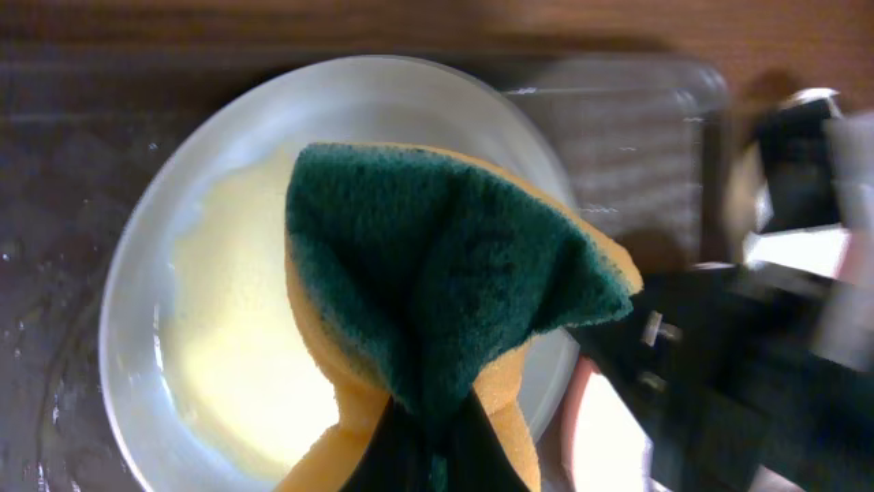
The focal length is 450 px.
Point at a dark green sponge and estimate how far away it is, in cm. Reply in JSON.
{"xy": [451, 268], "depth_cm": 8.3}
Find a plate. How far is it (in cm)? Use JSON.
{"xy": [399, 100], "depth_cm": 17.6}
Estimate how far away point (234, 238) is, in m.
0.151
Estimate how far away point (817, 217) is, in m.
0.141
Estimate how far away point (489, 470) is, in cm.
6.0
